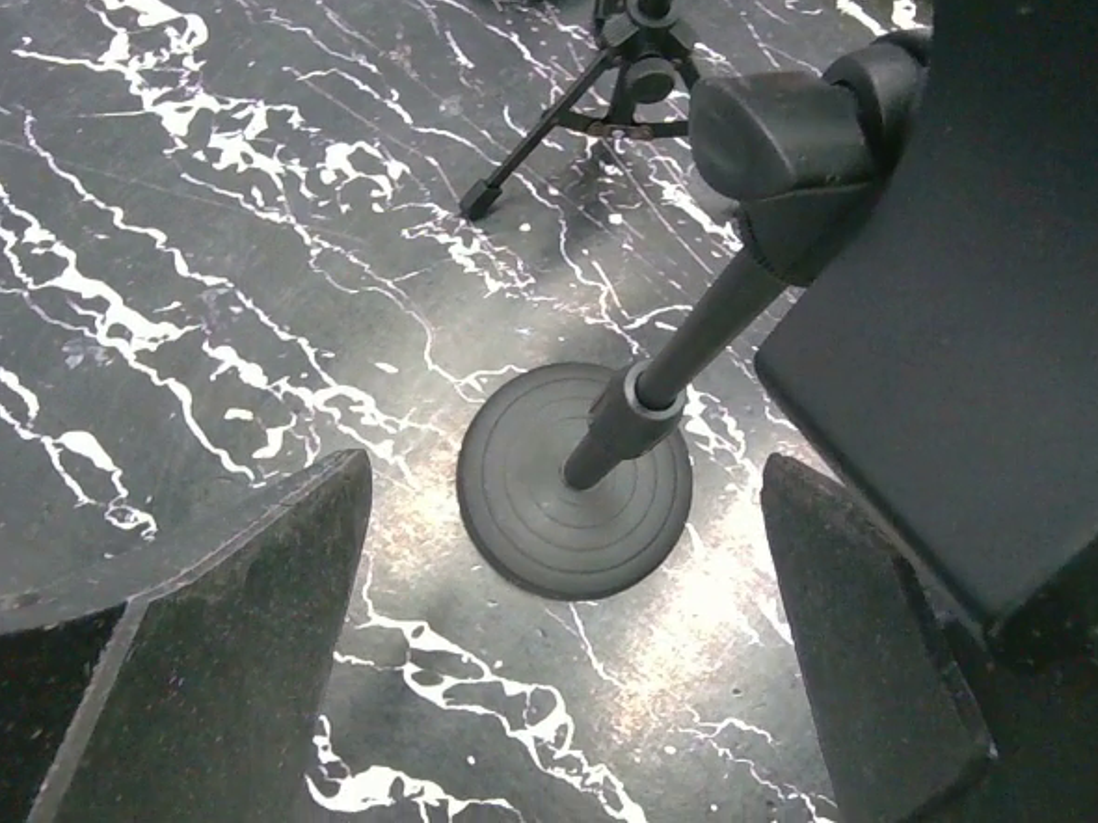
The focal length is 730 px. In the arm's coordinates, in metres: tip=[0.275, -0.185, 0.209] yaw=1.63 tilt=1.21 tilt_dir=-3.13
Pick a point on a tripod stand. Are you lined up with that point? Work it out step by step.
Tripod stand: at (644, 40)
Where the gripper would land if it went straight down: (507, 557)
Offset right in the picture ≈ 0.046 m
Offset up in the picture ≈ 0.212 m
Picture right, in the arm's axes = (cos(yaw), sin(yaw)) = (cos(1.63), sin(1.63)) = (-0.059, 0.998)
Picture up, in the arm's axes = (-sin(yaw), cos(yaw)) = (-0.998, -0.059)
Move = offset right * picture right + offset up * picture up = 0.046 * (-0.059, 0.998) + 0.212 * (-0.998, -0.059) = (-0.214, 0.033) m
Goal = tip + move = (0.275, -0.185) + (-0.214, 0.033) = (0.061, -0.152) m
Length of the move = sqrt((-0.214)^2 + 0.033^2) = 0.217 m
Lined up (within 0.02 m)? 0.217 >= 0.02, so no
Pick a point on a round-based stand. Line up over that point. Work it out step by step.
Round-based stand: at (561, 542)
Where the gripper would land if it went straight down: (507, 557)
Offset right in the picture ≈ 0.023 m
Offset up in the picture ≈ 0.008 m
Picture right, in the arm's axes = (cos(yaw), sin(yaw)) = (cos(1.63), sin(1.63)) = (-0.059, 0.998)
Picture up, in the arm's axes = (-sin(yaw), cos(yaw)) = (-0.998, -0.059)
Move = offset right * picture right + offset up * picture up = 0.023 * (-0.059, 0.998) + 0.008 * (-0.998, -0.059) = (-0.009, 0.022) m
Goal = tip + move = (0.275, -0.185) + (-0.009, 0.022) = (0.266, -0.163) m
Length of the move = sqrt((-0.009)^2 + 0.022^2) = 0.024 m
Lined up before moving (within 0.02 m)? 0.024 >= 0.02, so no
